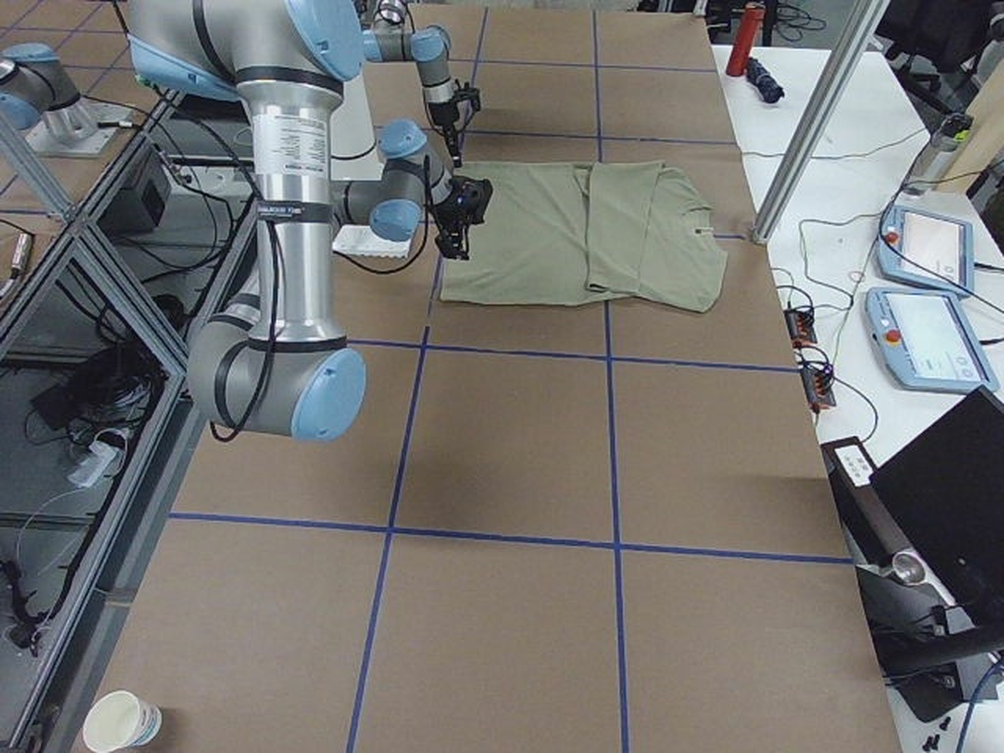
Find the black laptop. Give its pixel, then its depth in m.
(945, 488), 0.872 m
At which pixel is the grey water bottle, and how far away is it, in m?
(951, 135), 1.575 m
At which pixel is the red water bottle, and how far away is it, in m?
(747, 38), 1.973 m
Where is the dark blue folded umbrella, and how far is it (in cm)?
(760, 77), 201.9 cm
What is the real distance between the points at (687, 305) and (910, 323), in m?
0.568
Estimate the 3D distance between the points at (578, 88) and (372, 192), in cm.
119.3
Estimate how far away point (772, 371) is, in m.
1.216
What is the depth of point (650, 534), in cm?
101.7
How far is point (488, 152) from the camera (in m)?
1.647
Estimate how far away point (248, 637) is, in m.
0.920
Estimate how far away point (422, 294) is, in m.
1.339
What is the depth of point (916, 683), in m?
0.961
